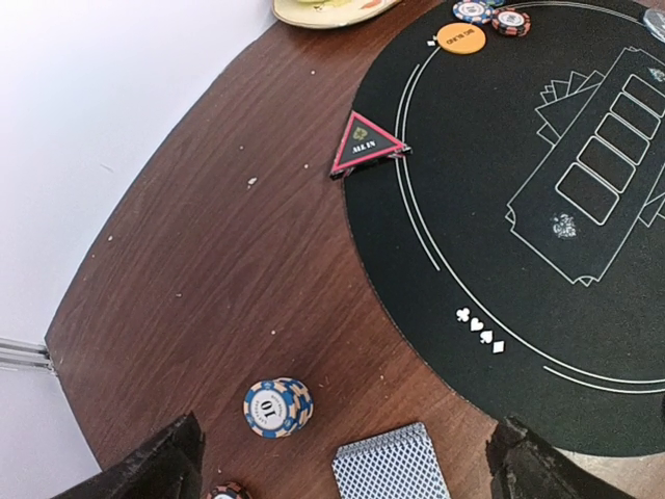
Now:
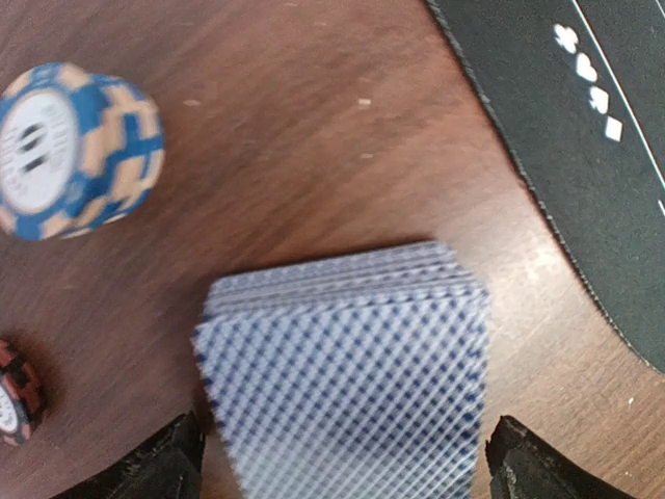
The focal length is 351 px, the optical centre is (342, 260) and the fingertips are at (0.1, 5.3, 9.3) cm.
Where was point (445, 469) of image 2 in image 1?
out of view
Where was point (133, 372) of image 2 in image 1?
[306, 488]
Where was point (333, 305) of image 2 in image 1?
[381, 448]
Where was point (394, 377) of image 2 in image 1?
[406, 476]
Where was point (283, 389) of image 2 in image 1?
[367, 483]
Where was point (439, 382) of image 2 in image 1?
[424, 476]
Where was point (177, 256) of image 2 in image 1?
[323, 440]
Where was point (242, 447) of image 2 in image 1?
out of view
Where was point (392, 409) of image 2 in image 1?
[408, 488]
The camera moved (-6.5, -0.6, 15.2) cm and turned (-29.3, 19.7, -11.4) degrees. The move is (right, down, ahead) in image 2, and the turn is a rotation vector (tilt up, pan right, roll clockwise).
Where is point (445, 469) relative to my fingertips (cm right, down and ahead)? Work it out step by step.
In image 1: out of view, so can't triangulate
Estimated depth: about 8.3 cm
Right of the camera: about 2.9 cm
Down from the camera: about 5.9 cm
From the fingertips = (right, down, depth) - fingertips = (2.9, 5.9, 8.3) - (0.1, 5.3, 9.3) = (2.8, 0.6, -1.0) cm
Between the fingers? maybe
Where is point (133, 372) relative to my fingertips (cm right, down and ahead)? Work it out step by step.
In image 1: (306, 488)
Lens distortion: too large to triangulate
Estimated depth: about 9.3 cm
Right of the camera: about -6.6 cm
Down from the camera: about 3.6 cm
From the fingertips = (right, down, depth) - fingertips = (-6.6, 3.6, 9.3) - (0.1, 5.3, 9.3) = (-6.7, -1.7, 0.0) cm
Between the fingers? no
